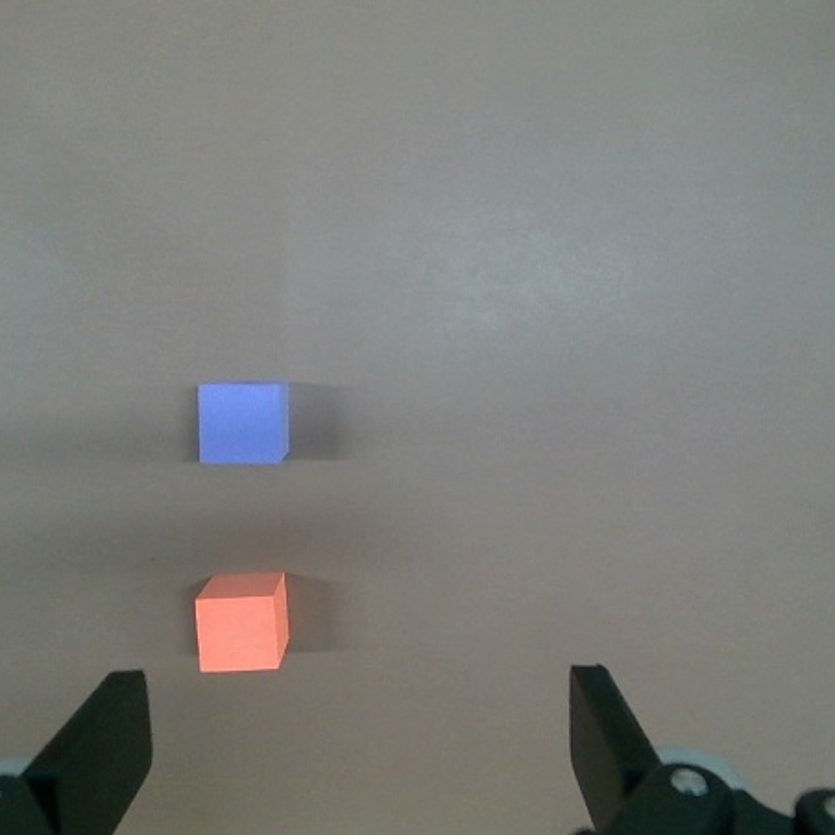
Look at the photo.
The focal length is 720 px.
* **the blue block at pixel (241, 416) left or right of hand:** left
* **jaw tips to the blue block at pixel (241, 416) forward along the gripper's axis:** 37 cm
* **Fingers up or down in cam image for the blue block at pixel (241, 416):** up
